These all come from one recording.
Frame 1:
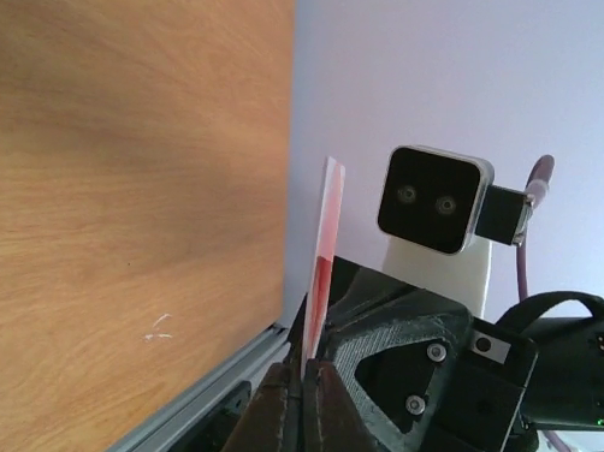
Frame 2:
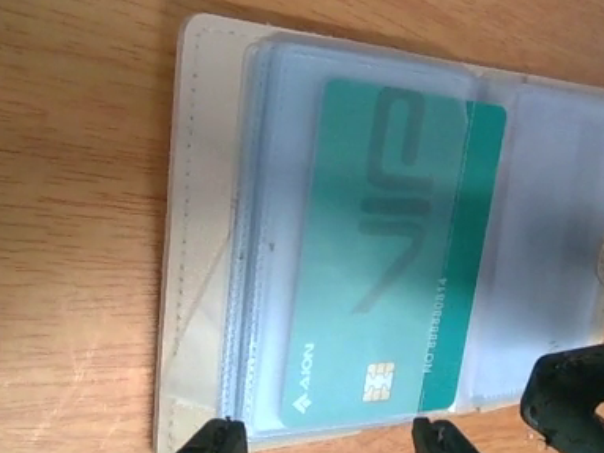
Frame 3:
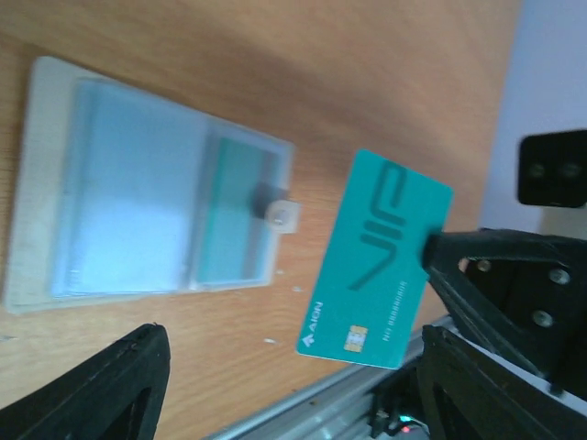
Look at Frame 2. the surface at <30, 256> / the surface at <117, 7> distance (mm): 54
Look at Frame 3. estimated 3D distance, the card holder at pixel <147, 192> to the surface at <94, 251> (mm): 36
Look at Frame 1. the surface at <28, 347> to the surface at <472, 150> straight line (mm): 654
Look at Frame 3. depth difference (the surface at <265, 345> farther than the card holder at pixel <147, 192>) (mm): 101
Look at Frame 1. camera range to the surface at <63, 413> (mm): 318
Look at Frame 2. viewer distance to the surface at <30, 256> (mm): 129
